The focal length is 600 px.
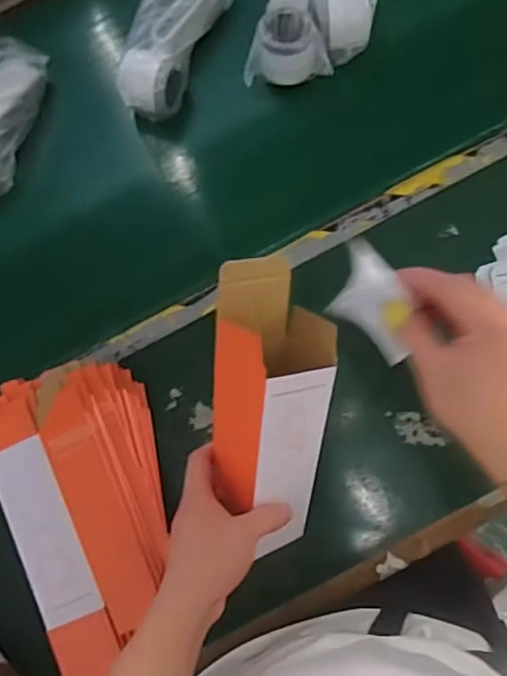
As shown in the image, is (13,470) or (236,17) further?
(236,17)

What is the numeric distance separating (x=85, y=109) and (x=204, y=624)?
0.589 meters

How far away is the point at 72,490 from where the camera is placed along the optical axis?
56.7cm

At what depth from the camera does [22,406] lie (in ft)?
1.949

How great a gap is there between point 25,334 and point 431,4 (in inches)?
24.20

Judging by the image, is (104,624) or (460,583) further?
(460,583)

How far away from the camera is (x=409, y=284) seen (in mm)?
406

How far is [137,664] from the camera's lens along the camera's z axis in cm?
38.7

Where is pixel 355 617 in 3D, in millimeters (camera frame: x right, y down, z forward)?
(88, 240, 497)

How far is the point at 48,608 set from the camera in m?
0.561

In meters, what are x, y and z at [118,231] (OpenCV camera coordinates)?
(-0.170, -0.133, 0.773)

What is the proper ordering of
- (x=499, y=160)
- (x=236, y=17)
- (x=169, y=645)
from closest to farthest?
(x=169, y=645)
(x=499, y=160)
(x=236, y=17)

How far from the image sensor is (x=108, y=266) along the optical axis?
0.771 meters

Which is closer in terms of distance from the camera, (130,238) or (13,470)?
(13,470)

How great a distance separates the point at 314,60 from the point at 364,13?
0.221 ft

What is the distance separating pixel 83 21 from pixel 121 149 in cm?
14.3

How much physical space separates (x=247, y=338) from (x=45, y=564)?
1.082ft

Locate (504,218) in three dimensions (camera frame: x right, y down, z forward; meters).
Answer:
(0.265, -0.126, 0.631)

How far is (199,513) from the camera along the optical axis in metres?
0.455

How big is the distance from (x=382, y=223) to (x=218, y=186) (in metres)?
0.258

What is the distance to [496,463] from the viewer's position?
36.3 centimetres

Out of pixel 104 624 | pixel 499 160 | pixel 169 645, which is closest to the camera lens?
pixel 169 645

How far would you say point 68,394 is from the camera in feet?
1.904
